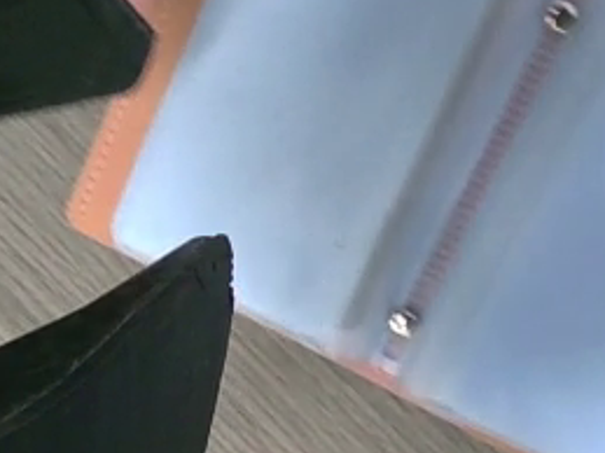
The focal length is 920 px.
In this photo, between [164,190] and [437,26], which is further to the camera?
[164,190]

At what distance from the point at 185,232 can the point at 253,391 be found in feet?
0.132

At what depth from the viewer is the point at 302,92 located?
0.189 metres

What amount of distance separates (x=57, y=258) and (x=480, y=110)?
0.103 m

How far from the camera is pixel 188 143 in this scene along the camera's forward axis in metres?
0.198

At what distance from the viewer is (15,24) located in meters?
0.141

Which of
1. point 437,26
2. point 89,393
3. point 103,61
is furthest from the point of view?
point 437,26

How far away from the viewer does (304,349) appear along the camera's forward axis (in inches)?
8.24

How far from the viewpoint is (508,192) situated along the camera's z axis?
18.4cm

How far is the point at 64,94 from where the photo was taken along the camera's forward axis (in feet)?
0.519

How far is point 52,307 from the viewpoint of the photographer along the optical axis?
0.222m

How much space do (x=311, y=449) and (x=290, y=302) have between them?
0.123ft

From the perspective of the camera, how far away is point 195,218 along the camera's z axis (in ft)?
0.661

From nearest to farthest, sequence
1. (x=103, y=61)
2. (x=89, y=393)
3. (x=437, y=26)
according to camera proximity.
(x=89, y=393), (x=103, y=61), (x=437, y=26)

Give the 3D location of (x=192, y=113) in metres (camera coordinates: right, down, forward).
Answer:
(-0.023, -0.024, 0.197)

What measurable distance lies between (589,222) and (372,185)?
0.148ft

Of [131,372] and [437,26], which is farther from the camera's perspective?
[437,26]

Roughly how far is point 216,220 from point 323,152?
1.10 inches

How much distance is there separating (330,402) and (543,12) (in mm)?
98

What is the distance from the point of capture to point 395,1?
0.593ft

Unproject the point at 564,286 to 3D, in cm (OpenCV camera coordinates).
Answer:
(5.4, 1.2, 18.4)

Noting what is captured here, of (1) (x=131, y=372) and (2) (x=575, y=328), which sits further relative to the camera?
(2) (x=575, y=328)

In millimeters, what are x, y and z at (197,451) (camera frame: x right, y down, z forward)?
(-15, 32, 138)
